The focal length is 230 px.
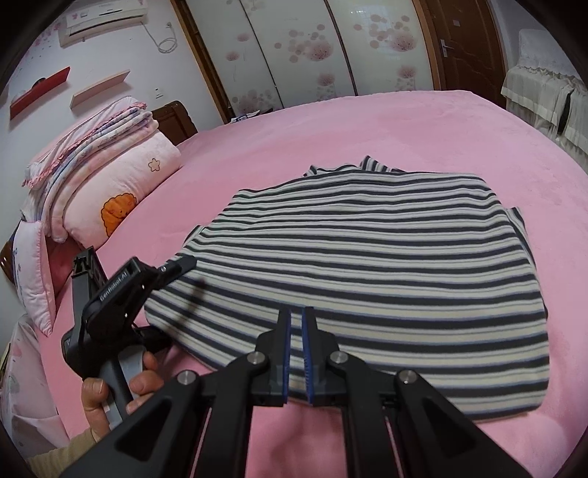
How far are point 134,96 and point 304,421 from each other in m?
2.087

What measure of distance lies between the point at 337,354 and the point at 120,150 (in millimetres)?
1005

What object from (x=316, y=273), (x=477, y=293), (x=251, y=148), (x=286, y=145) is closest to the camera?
(x=477, y=293)

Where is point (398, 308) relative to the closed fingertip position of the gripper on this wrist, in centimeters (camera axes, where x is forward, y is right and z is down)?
(3.8, 8.4, 0.8)

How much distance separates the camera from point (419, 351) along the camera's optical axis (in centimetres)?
14.1

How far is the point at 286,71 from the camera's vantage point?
1.537 m

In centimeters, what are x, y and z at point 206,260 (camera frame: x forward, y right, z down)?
(28.0, -11.7, 0.9)

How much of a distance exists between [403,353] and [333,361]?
103 mm

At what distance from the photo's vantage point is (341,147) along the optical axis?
461mm

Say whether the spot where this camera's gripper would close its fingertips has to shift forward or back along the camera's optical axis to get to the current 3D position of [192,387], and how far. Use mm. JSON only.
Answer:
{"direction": "back", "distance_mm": 70}

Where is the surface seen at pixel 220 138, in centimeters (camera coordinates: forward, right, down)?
(115.2, -44.2, -68.5)

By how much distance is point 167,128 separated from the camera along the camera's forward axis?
133.9cm

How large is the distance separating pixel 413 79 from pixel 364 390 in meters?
2.130

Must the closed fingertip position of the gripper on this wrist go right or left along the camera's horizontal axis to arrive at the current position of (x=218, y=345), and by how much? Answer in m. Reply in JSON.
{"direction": "left", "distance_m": 0.073}

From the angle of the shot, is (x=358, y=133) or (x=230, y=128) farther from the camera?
(x=230, y=128)

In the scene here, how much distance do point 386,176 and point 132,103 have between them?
3.469ft

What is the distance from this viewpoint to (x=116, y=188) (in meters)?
0.621

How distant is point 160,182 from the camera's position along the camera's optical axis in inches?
33.00

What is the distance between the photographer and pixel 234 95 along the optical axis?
1.867m

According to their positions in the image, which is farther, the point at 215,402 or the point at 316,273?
the point at 316,273

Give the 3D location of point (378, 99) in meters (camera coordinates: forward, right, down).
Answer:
(0.821, 0.393, -0.726)

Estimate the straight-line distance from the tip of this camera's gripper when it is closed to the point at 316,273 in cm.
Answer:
9.3

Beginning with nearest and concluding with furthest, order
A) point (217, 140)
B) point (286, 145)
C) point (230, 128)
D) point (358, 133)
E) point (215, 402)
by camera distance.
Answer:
1. point (215, 402)
2. point (358, 133)
3. point (286, 145)
4. point (217, 140)
5. point (230, 128)

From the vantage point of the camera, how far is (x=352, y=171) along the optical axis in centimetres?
32.6

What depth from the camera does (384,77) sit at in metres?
1.329

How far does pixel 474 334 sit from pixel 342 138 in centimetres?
52.1

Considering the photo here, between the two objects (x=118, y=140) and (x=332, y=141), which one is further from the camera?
(x=118, y=140)
